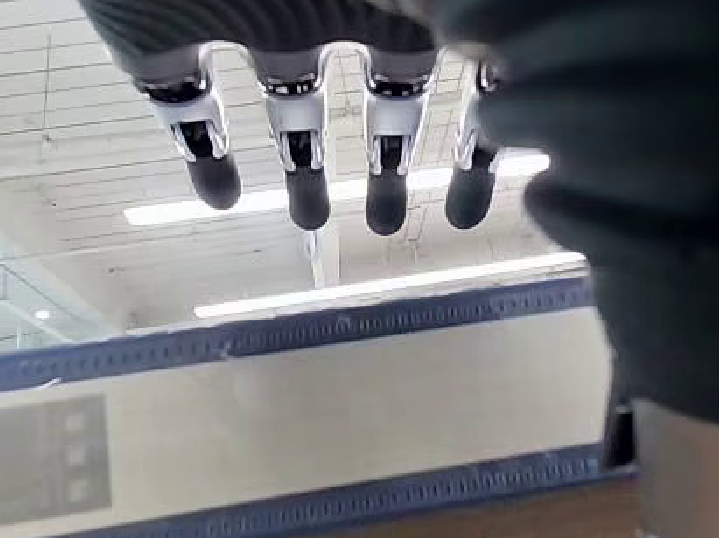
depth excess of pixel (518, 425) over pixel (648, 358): 6.0 centimetres.
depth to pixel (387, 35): 9.0 centimetres.
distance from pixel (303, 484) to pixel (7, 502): 6.3 centimetres.
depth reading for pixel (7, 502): 10.9 centimetres.
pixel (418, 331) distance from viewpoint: 12.1 centimetres.
